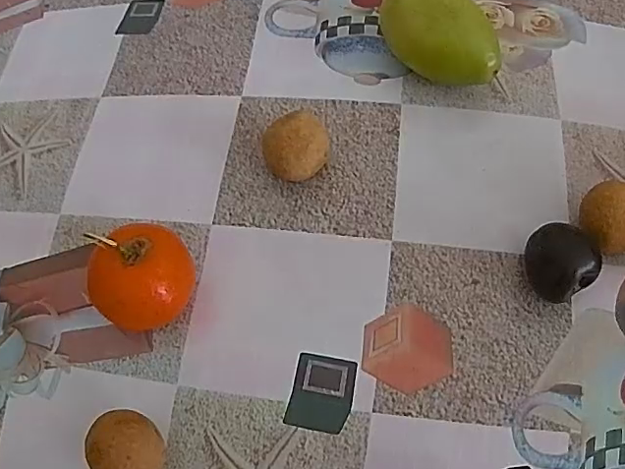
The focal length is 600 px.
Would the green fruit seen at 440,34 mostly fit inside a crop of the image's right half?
Yes
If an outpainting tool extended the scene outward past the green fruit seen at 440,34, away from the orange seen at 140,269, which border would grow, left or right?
Right
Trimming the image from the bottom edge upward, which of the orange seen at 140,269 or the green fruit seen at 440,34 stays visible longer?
The green fruit
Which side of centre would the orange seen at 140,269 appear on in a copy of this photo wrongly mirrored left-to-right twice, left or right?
Left
